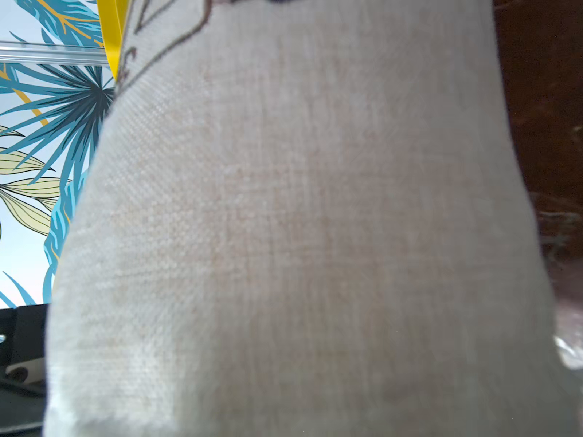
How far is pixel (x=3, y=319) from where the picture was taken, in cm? 12.1
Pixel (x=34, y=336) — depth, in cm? 12.9
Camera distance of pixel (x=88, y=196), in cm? 5.7
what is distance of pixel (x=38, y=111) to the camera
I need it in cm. 61.0
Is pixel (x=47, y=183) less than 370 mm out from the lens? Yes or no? no
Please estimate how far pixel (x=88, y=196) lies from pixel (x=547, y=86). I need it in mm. 158
